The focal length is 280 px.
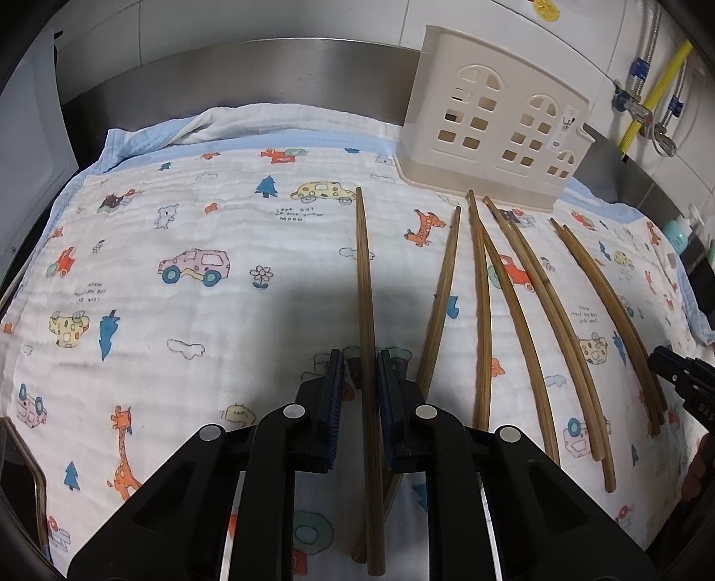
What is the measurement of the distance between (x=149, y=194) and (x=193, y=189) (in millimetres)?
48

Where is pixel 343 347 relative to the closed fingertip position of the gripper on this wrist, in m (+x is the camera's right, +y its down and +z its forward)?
(-0.008, -0.006, 0.002)

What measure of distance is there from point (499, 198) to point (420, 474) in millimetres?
245

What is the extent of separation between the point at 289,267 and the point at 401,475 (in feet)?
0.408

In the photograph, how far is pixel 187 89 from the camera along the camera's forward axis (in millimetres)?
209

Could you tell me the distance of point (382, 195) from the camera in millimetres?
211

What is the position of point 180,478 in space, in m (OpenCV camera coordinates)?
(-0.044, 0.047, 0.045)

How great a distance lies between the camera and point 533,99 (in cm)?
14.7

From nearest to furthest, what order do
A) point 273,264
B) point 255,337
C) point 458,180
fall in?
1. point 255,337
2. point 273,264
3. point 458,180

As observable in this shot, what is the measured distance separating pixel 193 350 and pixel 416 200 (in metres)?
0.192

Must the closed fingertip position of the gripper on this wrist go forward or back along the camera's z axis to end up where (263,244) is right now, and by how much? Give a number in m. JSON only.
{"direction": "forward", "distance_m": 0.034}

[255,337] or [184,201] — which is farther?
[184,201]

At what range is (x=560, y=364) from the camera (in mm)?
142

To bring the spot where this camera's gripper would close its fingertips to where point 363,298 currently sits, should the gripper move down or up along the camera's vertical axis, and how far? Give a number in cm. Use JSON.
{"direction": "up", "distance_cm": 3.0}

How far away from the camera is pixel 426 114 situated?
179 mm

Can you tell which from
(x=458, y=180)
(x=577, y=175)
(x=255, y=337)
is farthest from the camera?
(x=577, y=175)

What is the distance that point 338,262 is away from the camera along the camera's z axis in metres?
0.164

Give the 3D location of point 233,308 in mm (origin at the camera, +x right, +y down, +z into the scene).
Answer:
(-68, 10, 136)

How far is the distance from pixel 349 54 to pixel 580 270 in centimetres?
32.1

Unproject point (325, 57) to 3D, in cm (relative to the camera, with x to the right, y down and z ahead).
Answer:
(-3.8, -24.4, 21.4)

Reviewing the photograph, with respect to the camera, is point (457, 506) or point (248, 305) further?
point (248, 305)

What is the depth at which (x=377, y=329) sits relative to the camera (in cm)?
14.2

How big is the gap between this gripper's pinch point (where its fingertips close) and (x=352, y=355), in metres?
0.005

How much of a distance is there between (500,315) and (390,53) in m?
0.280

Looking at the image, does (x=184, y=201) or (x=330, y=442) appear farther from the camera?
(x=184, y=201)

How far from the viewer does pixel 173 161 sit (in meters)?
0.215

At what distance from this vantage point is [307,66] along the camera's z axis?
0.722 feet
